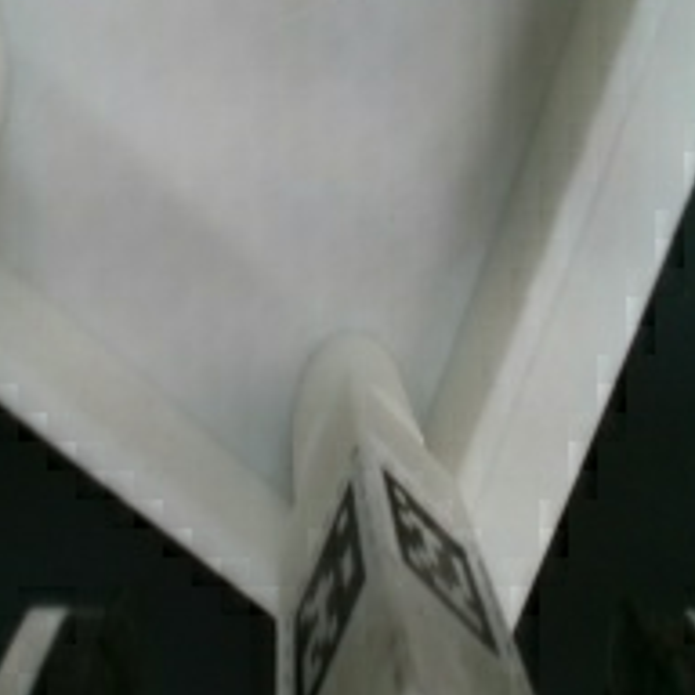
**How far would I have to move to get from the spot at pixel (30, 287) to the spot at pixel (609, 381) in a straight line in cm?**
About 14.6 centimeters.

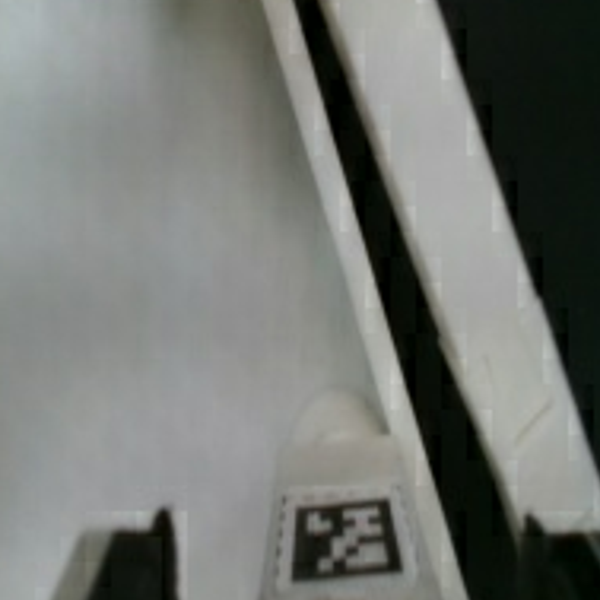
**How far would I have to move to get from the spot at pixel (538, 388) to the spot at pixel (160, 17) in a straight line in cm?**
About 11.5 centimeters.

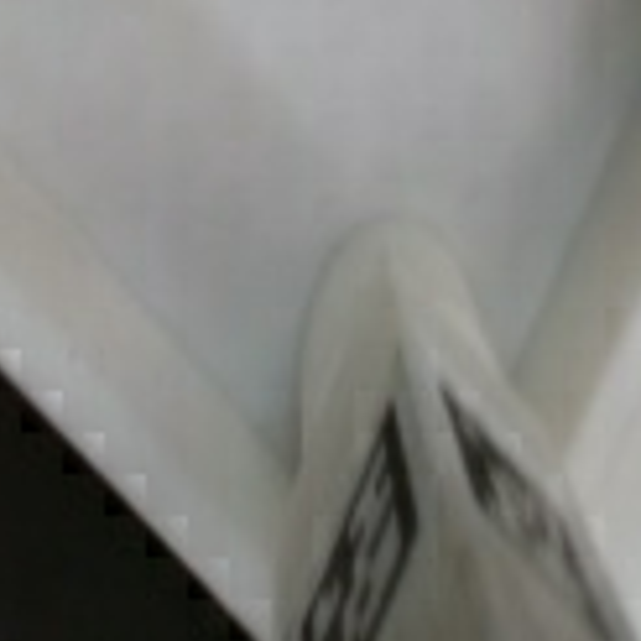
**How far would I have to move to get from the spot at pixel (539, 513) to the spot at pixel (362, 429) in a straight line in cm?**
About 2.4 centimeters.

